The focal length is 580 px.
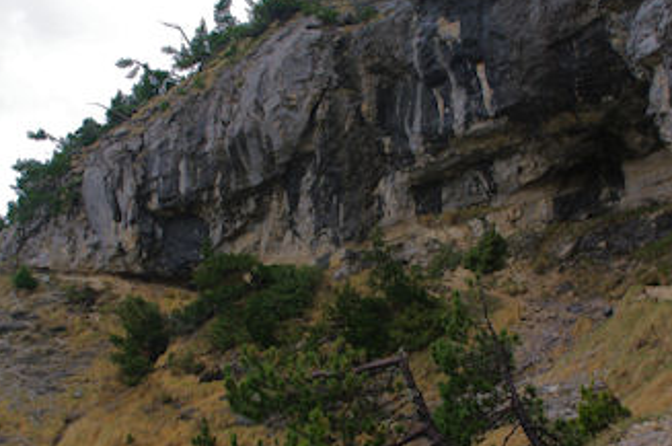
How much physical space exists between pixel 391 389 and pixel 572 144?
17122mm

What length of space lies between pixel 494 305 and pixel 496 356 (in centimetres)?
1121

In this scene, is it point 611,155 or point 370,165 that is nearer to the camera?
point 611,155

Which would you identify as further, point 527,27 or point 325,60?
point 325,60

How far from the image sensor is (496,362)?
8262 millimetres

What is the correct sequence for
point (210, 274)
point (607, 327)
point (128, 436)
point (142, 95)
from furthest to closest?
point (142, 95) → point (210, 274) → point (128, 436) → point (607, 327)

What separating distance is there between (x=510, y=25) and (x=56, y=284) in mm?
26797

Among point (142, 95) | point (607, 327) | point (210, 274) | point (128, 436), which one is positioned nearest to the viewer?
point (607, 327)

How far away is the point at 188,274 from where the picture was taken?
32.6 meters

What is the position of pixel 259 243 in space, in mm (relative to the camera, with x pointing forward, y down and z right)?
(29436, 1127, -3812)

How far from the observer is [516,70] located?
70.9 feet

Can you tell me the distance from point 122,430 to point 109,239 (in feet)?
50.6

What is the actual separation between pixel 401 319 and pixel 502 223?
808cm

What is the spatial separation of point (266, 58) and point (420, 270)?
13512 millimetres

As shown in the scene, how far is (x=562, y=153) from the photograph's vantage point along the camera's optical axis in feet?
73.1

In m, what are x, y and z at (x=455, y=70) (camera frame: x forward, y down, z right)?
(23.31, -5.87, 4.71)

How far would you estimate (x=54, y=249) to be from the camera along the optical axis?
35792mm

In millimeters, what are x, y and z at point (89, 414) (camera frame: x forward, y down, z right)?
(22311, 7539, -9658)

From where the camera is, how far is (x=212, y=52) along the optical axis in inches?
1588

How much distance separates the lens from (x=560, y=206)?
22.6 m

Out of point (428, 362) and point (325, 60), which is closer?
point (428, 362)

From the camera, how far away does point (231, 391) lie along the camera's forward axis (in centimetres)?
791

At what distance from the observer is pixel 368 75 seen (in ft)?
87.2
